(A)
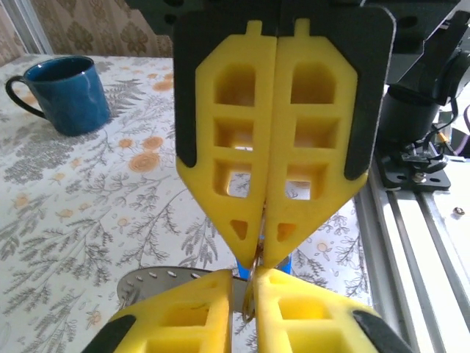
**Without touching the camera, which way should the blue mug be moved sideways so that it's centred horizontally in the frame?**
Right.

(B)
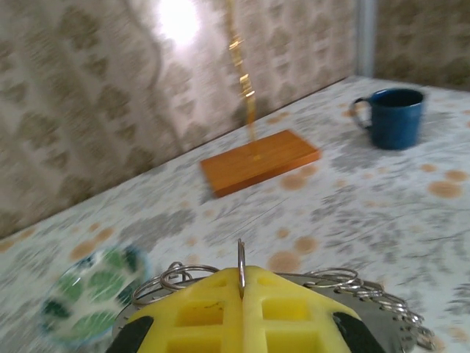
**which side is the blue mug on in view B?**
Right.

